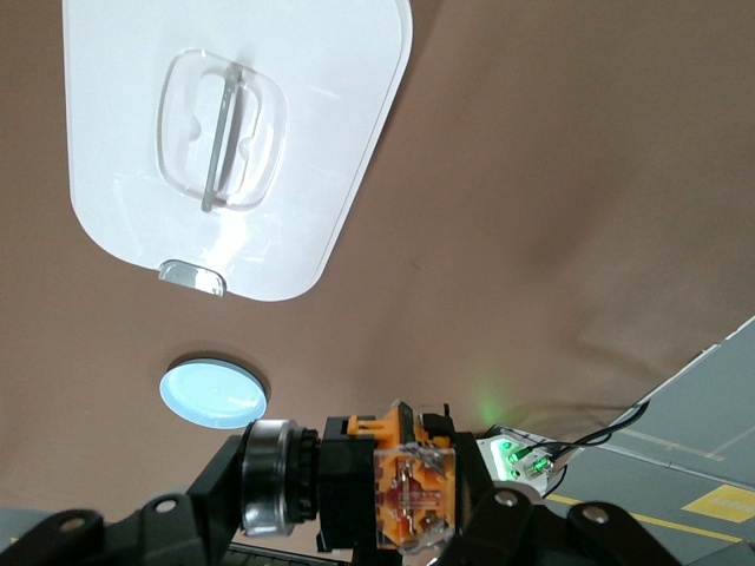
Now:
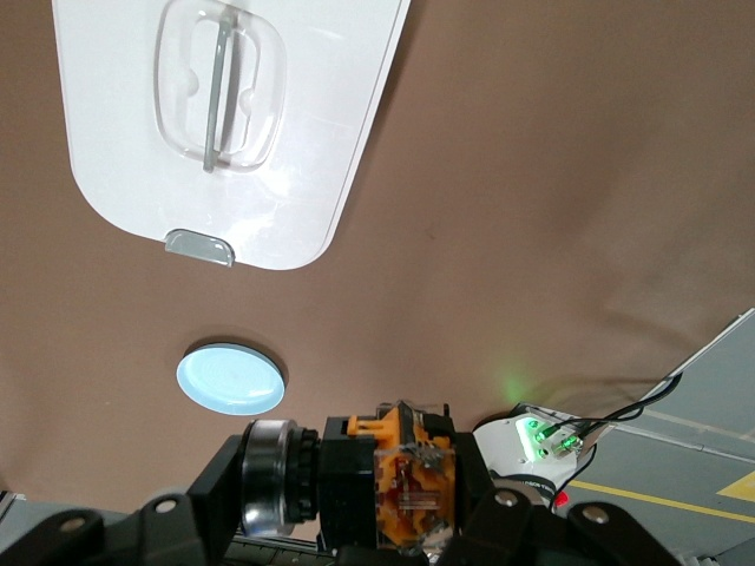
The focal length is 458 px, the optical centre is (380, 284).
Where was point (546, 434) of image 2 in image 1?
[519, 456]
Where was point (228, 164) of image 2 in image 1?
[224, 203]
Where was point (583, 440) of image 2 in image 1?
[553, 463]
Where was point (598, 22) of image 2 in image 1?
[580, 82]
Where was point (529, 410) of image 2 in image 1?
[503, 432]
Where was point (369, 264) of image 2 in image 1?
[355, 290]
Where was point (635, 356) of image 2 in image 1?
[605, 385]
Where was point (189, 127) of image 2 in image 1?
[189, 168]
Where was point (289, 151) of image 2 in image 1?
[284, 195]
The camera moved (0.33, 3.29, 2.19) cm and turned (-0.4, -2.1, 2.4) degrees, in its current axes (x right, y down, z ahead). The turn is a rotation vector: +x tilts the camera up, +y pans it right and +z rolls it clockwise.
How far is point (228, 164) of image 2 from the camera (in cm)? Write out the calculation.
Same point in image 1: (224, 203)
Lens distortion: small
With the camera's turn undone = (224, 203) rotated by (0.4, 2.1, -2.4) degrees = (239, 207)
Shift in y = 207 − 164 = 43 px
Pixels from centre = 207 − 284 = -77 px
Depth = (focal length × move down − pixels from centre × move ahead) / shift = (458 × 3.29 − (-77) × 2.19) / 43 = (1506.82 − (-168.63)) / 43 = 1675.45 / 43 = 39.0 cm
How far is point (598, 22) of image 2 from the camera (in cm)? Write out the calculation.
Same point in image 1: (580, 82)
Lens distortion: small
With the camera's turn undone = (580, 82) rotated by (0.4, 2.1, -2.4) degrees = (592, 66)
Shift in y = 66 − 22 = 44 px
Pixels from centre = 66 − 284 = -218 px
Depth = (focal length × move down − pixels from centre × move ahead) / shift = (458 × 3.29 − (-218) × 2.19) / 44 = (1506.82 − (-477.42)) / 44 = 1984.24 / 44 = 45.1 cm
